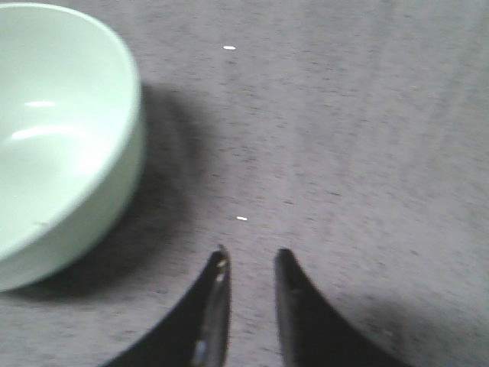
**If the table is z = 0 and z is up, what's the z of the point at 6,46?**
0.079 metres

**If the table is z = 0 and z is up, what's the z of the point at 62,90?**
0.043 metres

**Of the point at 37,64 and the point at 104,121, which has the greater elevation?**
the point at 37,64

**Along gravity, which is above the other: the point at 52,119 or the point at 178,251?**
the point at 52,119

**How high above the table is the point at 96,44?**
0.090 metres

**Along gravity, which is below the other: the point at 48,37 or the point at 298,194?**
the point at 298,194

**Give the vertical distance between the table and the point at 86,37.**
0.092 metres

